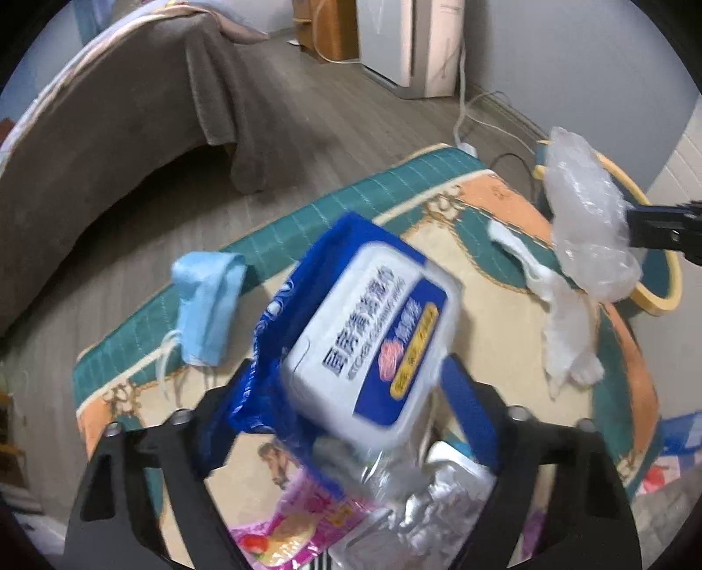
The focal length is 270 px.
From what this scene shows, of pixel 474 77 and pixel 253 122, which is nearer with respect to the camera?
pixel 253 122

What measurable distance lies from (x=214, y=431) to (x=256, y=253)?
0.505 feet

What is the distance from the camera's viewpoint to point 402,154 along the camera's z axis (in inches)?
23.90

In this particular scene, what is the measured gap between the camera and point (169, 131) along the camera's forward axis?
0.39m

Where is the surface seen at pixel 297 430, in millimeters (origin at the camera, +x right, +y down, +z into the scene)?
(-20, 53, 91)

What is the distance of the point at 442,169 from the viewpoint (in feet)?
0.75

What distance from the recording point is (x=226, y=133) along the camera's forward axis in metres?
0.43

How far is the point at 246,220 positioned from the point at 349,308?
503 millimetres

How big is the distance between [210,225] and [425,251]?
0.52m

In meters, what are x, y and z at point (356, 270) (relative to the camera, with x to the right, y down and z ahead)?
(0.002, -0.009, 0.122)

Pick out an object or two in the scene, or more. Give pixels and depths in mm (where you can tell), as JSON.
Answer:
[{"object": "pink wrapper", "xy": [281, 535]}, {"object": "light blue face mask", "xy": [206, 307], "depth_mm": 156}, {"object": "white tissue", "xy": [566, 333], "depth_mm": 135}, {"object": "silver foil pack", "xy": [426, 513]}, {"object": "bin", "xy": [658, 303]}]

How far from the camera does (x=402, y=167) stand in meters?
0.23

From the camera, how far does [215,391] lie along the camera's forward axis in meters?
0.08

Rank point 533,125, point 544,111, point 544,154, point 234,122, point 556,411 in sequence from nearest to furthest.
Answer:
point 556,411 → point 544,154 → point 234,122 → point 544,111 → point 533,125

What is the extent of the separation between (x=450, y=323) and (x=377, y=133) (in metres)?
0.69

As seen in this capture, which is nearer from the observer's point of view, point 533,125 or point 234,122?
point 234,122

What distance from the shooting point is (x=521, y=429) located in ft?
0.19

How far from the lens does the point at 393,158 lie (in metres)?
0.60
